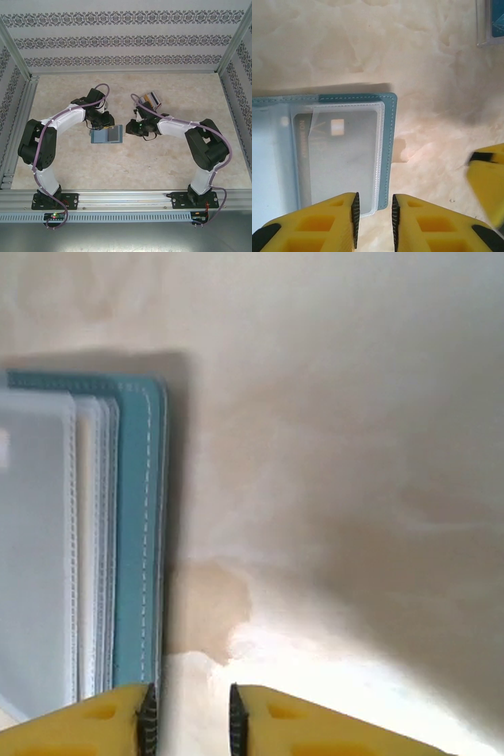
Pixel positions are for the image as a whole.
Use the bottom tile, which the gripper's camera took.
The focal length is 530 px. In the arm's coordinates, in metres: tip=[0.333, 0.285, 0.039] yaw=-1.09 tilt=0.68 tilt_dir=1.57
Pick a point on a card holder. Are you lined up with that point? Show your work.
Card holder: pixel (139, 530)
Going straight down, the gripper lands at: (274, 651)
Gap right in the picture ≈ -0.030 m
Gap up in the picture ≈ 0.026 m
Picture right, in the arm's axes = (cos(yaw), sin(yaw)) = (cos(-1.09), sin(-1.09)) = (0.462, -0.887)
Picture up, in the arm's axes = (-sin(yaw), cos(yaw)) = (0.887, 0.462)
Move = gap right × picture right + gap up × picture up = -0.030 × (0.462, -0.887) + 0.026 × (0.887, 0.462) = (0.009, 0.039) m
Goal = tip + move = (0.333, 0.285) + (0.009, 0.039) = (0.342, 0.324) m
Length of the move = √(0.009² + 0.039²) = 0.040 m
Lined up (within 0.02 m)? 0.040 ≥ 0.02, so no
